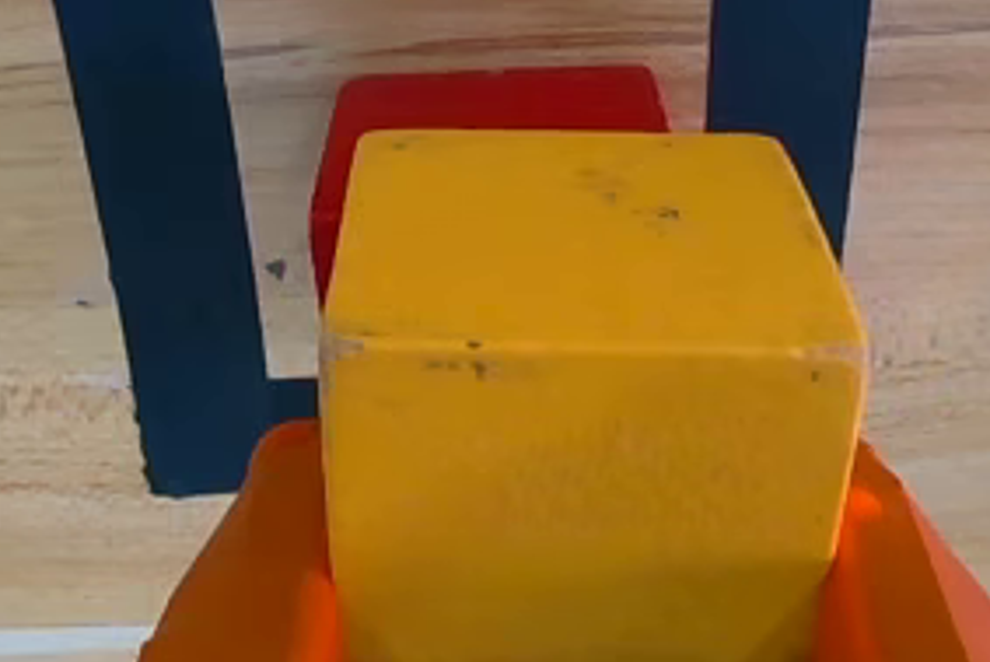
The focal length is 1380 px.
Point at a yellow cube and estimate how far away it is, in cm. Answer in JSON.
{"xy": [592, 334], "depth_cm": 10.7}
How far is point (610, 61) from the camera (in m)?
0.175
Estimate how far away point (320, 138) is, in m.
0.180
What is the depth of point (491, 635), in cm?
12.0
